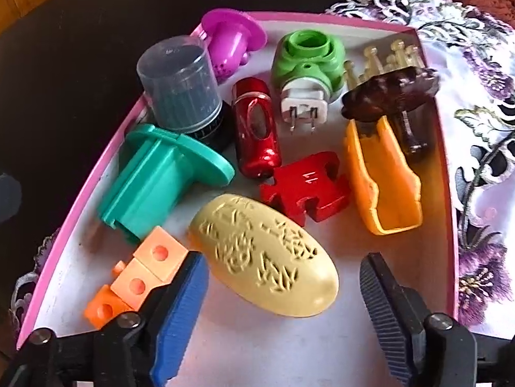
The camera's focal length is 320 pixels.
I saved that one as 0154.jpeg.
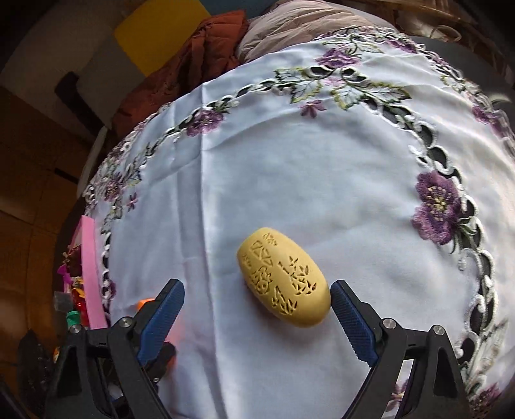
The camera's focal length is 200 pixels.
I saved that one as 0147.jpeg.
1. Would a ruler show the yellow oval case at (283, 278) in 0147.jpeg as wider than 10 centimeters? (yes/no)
No.
